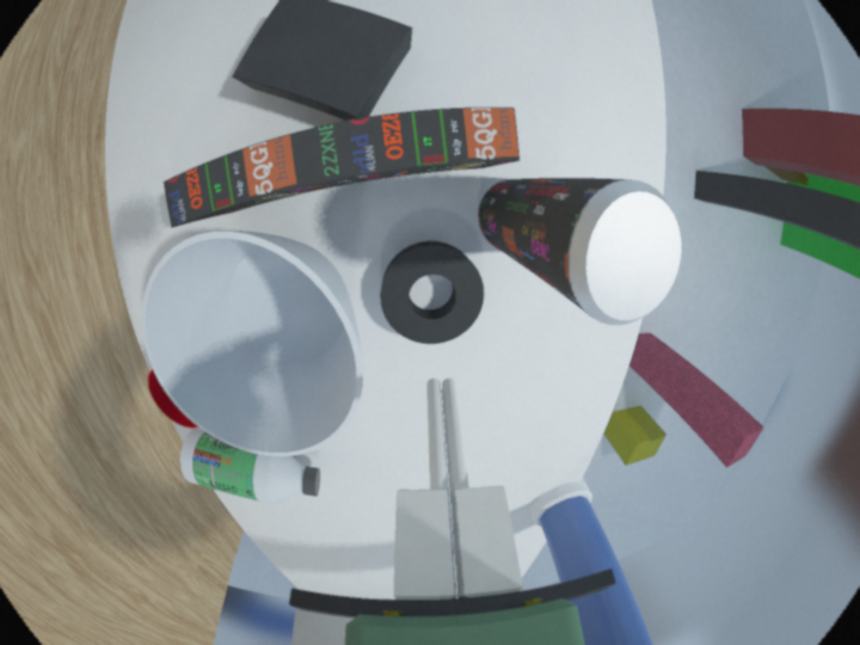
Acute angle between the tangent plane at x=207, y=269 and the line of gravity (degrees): 14 deg
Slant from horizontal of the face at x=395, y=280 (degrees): 0 deg
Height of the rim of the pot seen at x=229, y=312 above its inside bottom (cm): 8.3 cm
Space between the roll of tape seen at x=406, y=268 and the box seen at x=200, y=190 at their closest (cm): 4.7 cm
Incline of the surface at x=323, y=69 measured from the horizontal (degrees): 0 deg
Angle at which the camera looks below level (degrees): 65 deg
